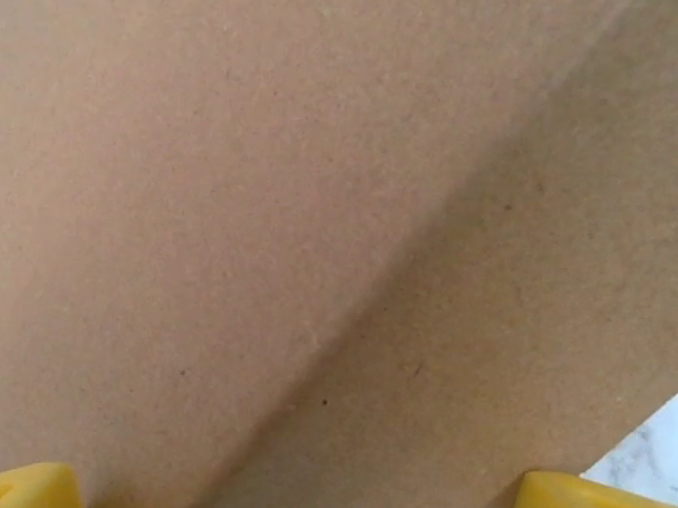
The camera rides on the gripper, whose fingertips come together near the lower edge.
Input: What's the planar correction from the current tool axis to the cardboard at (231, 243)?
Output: In the plane normal to the approach direction, the tool must move to align with the cardboard at (231, 243) by 10 millimeters to the left and 40 millimeters up.
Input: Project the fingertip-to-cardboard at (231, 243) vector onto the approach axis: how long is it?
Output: Along the tool axis, the cardboard at (231, 243) sits beyond the tool tip by 8 millimeters.
